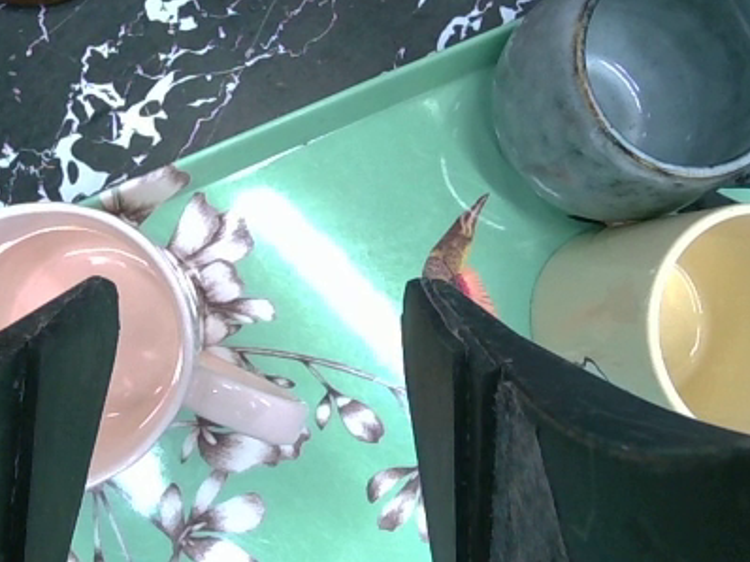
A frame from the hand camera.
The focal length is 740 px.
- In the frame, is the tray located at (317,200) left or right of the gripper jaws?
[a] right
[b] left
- a
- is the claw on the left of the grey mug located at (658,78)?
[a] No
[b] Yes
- b
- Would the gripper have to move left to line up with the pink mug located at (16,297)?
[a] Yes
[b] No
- a
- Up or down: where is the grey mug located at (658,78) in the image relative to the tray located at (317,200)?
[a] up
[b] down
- a
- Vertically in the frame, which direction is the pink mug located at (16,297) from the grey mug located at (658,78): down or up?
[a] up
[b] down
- b
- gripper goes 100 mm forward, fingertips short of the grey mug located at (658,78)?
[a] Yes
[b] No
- a
